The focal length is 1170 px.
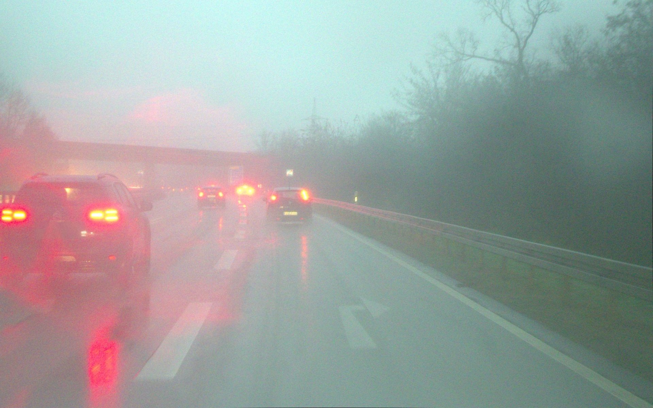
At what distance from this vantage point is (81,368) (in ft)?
50.0

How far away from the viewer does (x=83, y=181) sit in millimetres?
15322

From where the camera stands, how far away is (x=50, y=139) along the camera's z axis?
15.2m

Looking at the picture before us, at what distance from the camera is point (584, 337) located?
39.0 feet

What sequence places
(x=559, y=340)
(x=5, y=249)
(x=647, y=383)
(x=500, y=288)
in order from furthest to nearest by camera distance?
(x=500, y=288)
(x=5, y=249)
(x=559, y=340)
(x=647, y=383)

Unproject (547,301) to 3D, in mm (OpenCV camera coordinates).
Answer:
(2865, 1295, 14958)

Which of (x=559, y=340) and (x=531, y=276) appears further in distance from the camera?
(x=531, y=276)

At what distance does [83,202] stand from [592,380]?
809cm

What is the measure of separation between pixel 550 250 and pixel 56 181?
2712 centimetres

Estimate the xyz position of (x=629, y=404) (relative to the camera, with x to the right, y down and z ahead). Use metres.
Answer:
(2.17, 1.45, 8.30)

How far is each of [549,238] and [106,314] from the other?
1113 inches

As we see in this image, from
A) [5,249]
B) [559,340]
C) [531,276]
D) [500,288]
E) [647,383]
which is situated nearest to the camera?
[647,383]

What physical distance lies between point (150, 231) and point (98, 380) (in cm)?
205

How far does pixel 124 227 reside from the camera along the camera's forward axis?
15429mm

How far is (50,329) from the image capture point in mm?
15226

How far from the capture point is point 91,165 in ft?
50.2

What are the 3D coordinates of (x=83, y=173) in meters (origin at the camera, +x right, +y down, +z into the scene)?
(-3.18, -0.34, 15.36)

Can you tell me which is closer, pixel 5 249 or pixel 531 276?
pixel 5 249

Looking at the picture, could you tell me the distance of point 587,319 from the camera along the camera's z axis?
43.3 feet

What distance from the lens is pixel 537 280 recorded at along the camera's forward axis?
64.0ft

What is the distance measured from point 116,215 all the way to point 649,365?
306 inches

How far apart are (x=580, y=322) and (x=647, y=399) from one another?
14.6ft

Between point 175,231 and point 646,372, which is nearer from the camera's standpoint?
point 646,372
